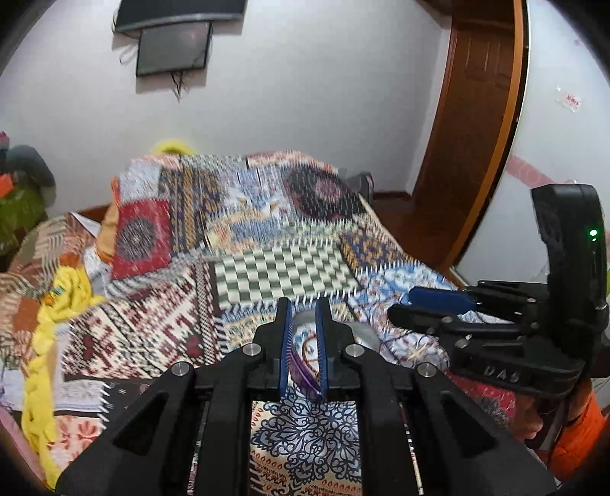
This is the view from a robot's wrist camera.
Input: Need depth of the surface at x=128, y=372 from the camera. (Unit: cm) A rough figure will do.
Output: 17 centimeters
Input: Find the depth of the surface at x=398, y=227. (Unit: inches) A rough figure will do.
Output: 72 inches
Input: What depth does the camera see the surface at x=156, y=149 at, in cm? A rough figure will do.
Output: 109 centimeters
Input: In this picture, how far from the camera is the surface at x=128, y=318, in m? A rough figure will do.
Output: 0.22 meters
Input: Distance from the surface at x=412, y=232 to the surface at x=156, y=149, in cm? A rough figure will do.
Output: 197 centimeters
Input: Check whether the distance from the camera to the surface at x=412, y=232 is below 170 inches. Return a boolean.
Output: true
